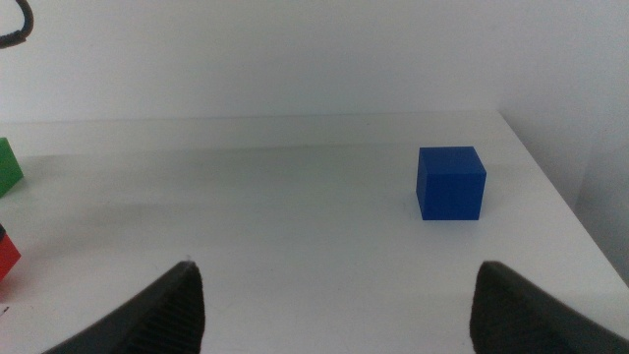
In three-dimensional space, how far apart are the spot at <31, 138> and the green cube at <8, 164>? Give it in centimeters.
Close to 12.4cm.
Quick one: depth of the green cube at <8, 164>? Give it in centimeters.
The camera is 50.0cm from the green cube at <8, 164>.
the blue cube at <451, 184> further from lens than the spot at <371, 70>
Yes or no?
No
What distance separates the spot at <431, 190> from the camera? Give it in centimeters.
I'd estimate 39.7cm.
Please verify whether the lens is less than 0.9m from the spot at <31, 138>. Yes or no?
Yes
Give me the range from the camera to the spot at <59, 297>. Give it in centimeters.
Looks like 35.4cm.
